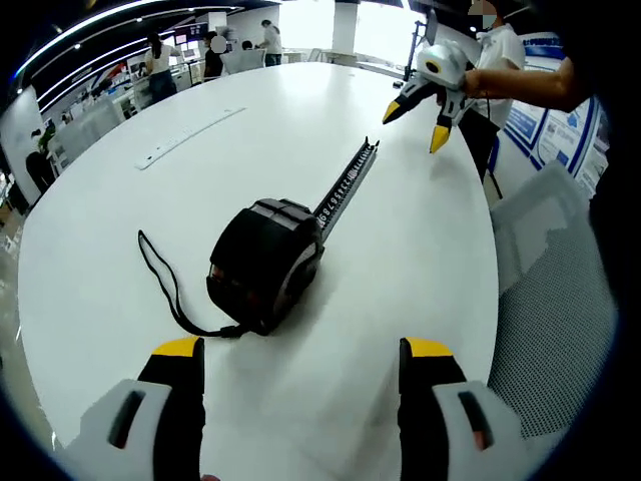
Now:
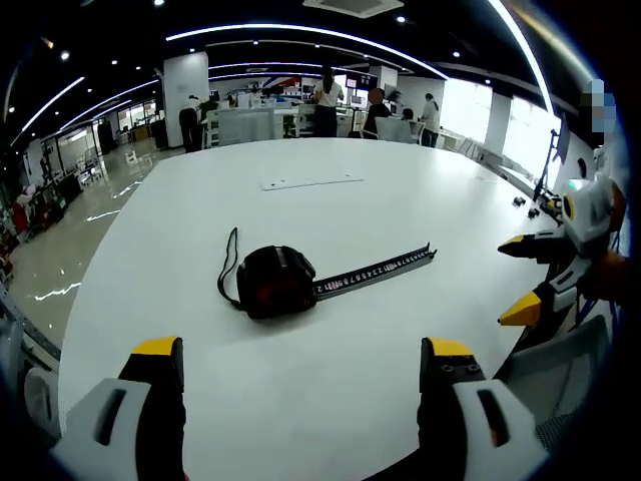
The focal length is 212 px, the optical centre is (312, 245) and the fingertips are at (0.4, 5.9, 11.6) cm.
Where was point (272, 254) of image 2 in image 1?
[257, 220]
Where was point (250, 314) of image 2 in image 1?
[264, 328]
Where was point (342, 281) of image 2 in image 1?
[322, 213]
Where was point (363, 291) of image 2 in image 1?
[347, 211]
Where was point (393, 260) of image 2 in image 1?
[348, 167]
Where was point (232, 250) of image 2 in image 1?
[158, 264]
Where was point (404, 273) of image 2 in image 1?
[366, 173]
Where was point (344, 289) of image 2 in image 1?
[331, 221]
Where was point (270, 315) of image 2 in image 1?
[285, 313]
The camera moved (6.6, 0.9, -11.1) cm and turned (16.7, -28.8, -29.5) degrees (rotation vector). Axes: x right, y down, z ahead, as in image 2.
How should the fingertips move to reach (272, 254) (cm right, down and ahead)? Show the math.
Same point in image 1: (257, 220)
Lens distortion: small
Without the rotation = (257, 220) rotated by (-16.7, 28.8, 29.5) degrees = (365, 285)
Shift in x = 365 - 272 = 93 px
Pixels from centre = 365 - 312 = 53 px
Depth = (focal length * move right - pixels from centre * move ahead) / shift = (212 * 6.6 - 53 * (-11.1)) / 93 = (1399.2 - (-588.3)) / 93 = 1987.5 / 93 = 21.4 cm
Right of the camera = (x - centre x) * depth / focal length = (272 - 312) * 21.4 / 212 = -4.0 cm
Down from the camera = (y - centre y) * depth / focal length = (254 - 245) * 21.4 / 212 = 0.9 cm
From the fingertips = (right, down, depth) - fingertips = (-4.0, 0.9, 21.4) - (0.4, 5.9, 11.6) = (-4.4, -5.0, 9.8) cm
Would the fingertips close on that exact spot? no
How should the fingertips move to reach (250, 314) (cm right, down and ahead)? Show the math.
Same point in image 1: (264, 328)
Lens distortion: small
Without the rotation = (264, 328) rotated by (-16.7, 28.8, 29.5) degrees = (313, 391)
Shift in y = 391 - 314 = 77 px
Pixels from centre = 391 - 245 = 146 px
Depth = (focal length * move down - pixels from centre * move ahead) / shift = (212 * 0.9 - 146 * (-11.1)) / 77 = (190.8 - (-1620.6)) / 77 = 1811.4 / 77 = 23.5 cm
Right of the camera ≈ -7.3 cm
Down from the camera ≈ 8.1 cm
From the fingertips = (right, down, depth) - fingertips = (-7.3, 8.1, 23.5) - (0.4, 5.9, 11.6) = (-7.7, 2.2, 11.9) cm
Would the fingertips close on that exact spot? no
